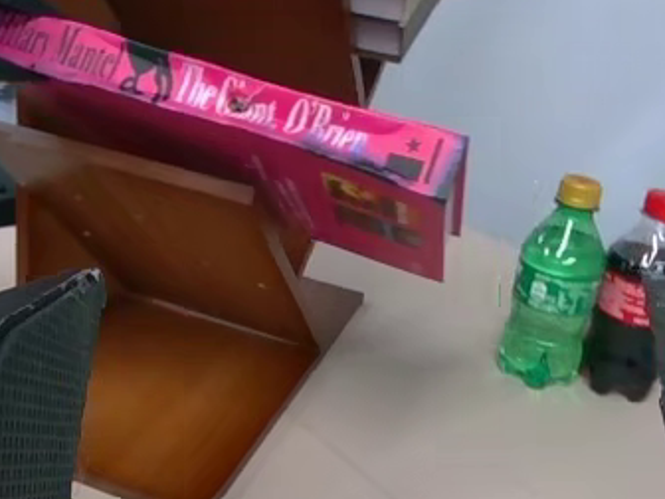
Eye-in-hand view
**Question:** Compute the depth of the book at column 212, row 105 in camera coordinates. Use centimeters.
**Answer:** 35.2 cm

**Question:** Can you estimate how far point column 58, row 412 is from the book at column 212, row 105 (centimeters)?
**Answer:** 28.0 cm

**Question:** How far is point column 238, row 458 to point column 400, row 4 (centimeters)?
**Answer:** 27.5 cm

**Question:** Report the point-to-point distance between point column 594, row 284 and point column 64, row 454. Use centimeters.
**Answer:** 51.2 cm

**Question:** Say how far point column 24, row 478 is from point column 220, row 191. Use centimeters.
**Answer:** 30.3 cm

